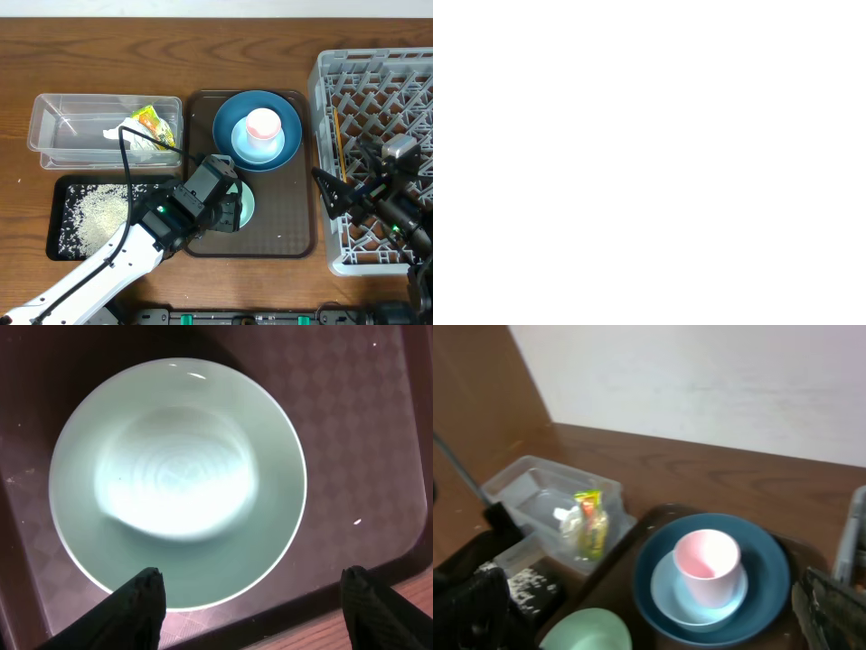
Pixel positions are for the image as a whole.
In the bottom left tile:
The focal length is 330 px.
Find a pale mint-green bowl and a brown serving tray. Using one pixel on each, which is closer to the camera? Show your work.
Pale mint-green bowl: at (177, 483), depth ≈ 19.5 cm
Brown serving tray: at (369, 417), depth ≈ 23.8 cm
Comparison: 19.5 < 23.8
Answer: pale mint-green bowl
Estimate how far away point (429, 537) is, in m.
0.26
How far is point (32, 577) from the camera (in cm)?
17.6
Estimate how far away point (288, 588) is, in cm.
22.4
